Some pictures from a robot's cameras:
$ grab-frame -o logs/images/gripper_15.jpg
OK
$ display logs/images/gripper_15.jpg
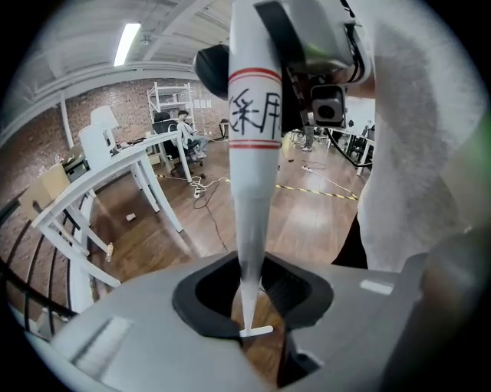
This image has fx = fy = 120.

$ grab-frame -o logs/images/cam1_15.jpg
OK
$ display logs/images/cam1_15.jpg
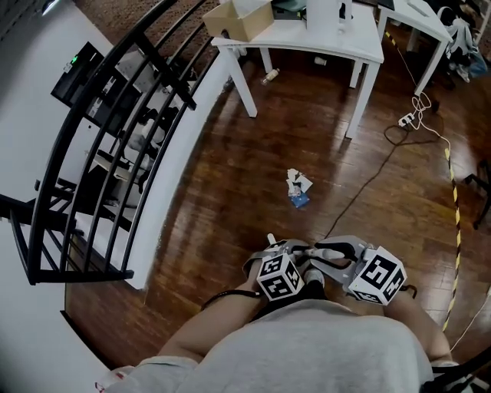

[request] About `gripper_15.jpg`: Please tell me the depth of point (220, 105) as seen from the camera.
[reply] I'd estimate 403.2cm.
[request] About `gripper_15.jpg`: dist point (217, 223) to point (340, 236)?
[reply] 114.2cm
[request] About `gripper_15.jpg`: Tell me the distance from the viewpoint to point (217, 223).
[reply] Somewhere near 103.4cm.
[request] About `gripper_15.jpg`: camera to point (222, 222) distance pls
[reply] Depth: 104.9cm.
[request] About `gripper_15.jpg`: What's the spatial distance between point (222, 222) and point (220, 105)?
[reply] My estimate is 504.6cm.
